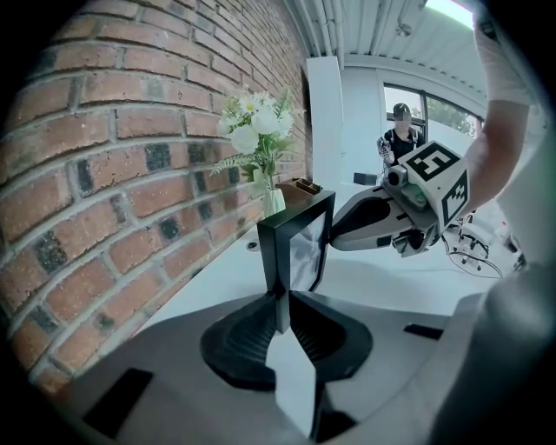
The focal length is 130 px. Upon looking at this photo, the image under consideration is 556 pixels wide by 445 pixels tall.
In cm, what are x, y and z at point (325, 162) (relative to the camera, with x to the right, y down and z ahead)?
(38.1, -52.7, 101.5)

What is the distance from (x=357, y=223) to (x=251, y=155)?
18.5 cm

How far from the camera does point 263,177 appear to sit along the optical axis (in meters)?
0.269

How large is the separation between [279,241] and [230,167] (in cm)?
28.6

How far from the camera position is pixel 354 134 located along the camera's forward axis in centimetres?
125.5

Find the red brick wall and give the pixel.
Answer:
(104, 156)

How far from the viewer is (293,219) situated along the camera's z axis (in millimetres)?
103

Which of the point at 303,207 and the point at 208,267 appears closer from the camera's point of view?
the point at 303,207

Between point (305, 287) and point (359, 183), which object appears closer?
point (305, 287)

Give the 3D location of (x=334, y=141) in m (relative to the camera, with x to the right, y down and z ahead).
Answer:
(0.437, -0.676, 0.918)

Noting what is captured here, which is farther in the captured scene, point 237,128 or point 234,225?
point 234,225

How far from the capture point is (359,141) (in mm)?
1269

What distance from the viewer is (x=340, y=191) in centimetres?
107.3

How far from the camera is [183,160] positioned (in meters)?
0.189

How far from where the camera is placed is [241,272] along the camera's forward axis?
0.244 m

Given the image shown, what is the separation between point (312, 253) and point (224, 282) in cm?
17.8

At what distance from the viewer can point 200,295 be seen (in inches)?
7.53

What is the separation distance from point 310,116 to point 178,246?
1.442m
